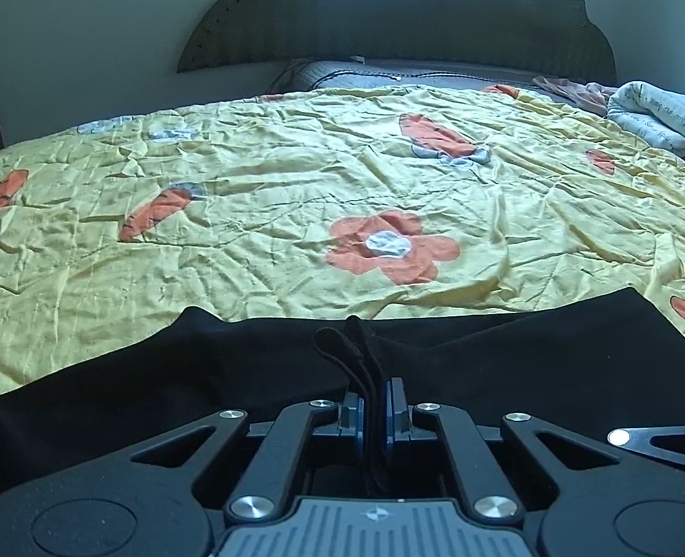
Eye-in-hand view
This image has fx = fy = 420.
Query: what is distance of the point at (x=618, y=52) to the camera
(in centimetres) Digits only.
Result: 163.8
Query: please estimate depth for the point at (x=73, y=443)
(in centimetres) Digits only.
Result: 12.5
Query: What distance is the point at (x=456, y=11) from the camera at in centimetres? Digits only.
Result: 131.0
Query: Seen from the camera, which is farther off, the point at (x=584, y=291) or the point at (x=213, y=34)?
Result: point at (x=213, y=34)
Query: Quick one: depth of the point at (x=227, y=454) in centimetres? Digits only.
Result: 6.6
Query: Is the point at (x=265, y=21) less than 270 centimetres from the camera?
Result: yep
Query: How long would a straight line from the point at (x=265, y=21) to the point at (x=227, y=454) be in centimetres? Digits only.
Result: 144.0
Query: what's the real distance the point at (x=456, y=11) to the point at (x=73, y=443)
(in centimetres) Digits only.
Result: 169.5
